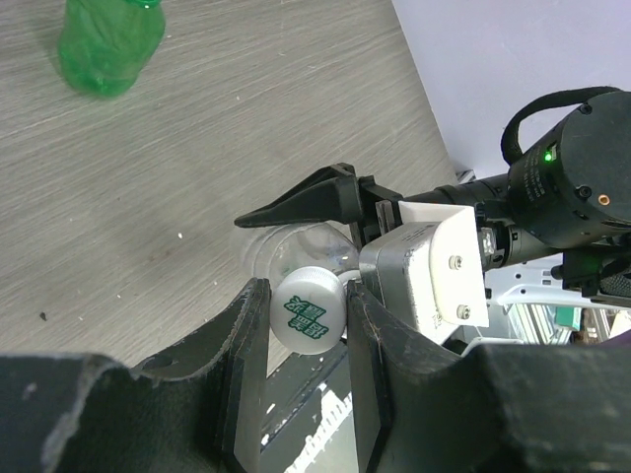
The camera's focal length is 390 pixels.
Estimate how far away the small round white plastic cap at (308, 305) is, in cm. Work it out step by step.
Real size ≈ 3.2 cm
Opposite edges: (308, 267), (308, 354)
Size in pixels = 354 - 267 = 87 px
Distance = focal length * real size / size in pixels = 390 * 3.2 / 87 = 14.3 cm
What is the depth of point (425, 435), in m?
0.049
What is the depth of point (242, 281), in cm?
43.1
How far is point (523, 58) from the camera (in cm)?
59.6
